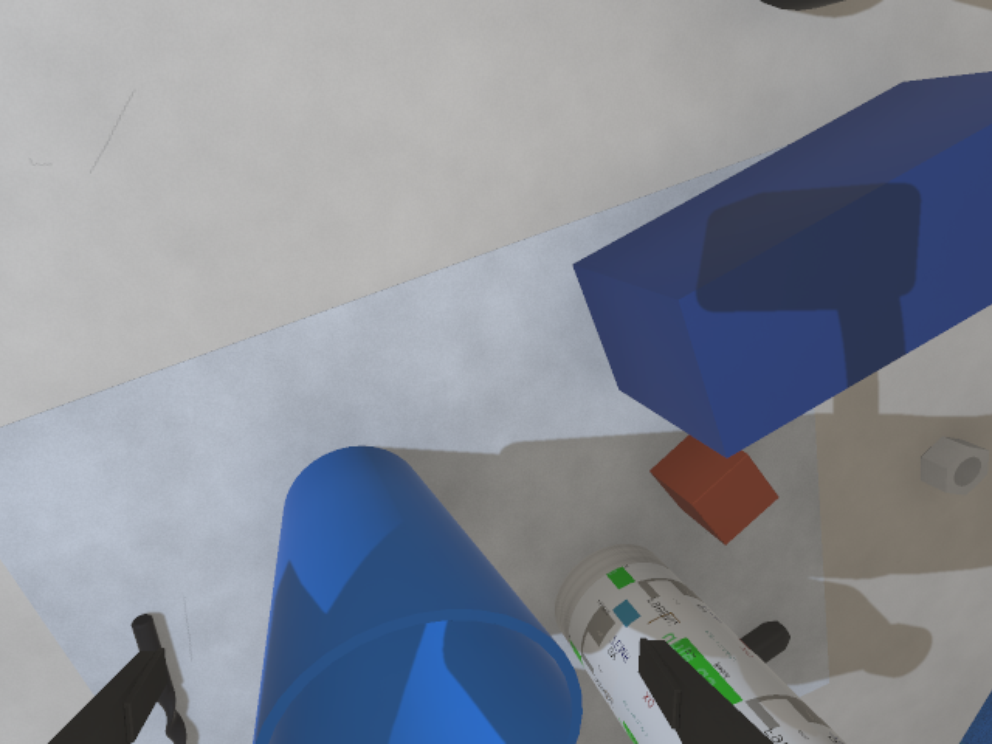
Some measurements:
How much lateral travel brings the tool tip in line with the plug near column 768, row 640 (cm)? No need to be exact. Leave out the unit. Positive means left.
-19
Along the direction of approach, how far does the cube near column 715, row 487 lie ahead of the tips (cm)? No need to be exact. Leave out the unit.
11
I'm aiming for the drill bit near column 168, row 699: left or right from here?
left
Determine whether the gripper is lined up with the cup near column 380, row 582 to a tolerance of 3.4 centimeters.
Yes.
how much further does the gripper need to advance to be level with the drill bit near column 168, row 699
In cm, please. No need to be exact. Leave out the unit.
11
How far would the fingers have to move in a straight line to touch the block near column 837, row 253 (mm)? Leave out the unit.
174
